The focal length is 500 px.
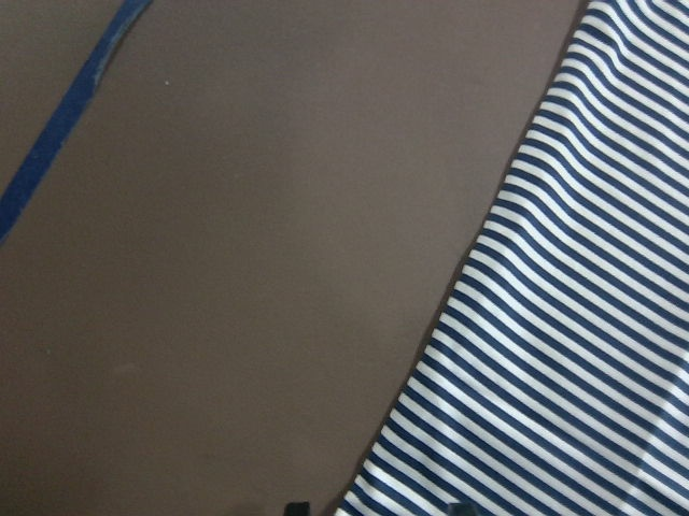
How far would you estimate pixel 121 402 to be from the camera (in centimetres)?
17.9

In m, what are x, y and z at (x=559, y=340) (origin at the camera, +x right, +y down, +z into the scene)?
(0.077, 0.028, 0.180)

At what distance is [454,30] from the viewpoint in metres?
0.19

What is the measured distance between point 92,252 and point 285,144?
82mm

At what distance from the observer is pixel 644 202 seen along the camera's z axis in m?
0.18

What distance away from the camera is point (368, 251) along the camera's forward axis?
0.18 meters

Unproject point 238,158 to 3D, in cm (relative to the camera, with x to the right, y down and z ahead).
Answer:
(-4.0, -3.9, 18.9)

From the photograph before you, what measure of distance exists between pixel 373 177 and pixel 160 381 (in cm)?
10.7

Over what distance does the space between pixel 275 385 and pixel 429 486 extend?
0.06 m

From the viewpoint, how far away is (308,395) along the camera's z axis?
0.586 feet

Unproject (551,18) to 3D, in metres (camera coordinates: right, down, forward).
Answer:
(0.081, -0.095, 0.195)

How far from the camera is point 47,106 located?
0.19 metres

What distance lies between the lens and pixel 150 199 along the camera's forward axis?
0.615 ft

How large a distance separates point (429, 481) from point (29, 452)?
0.14 m

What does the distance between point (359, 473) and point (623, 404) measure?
3.80 inches

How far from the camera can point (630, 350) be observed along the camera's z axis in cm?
17.9

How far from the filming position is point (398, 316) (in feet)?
0.60
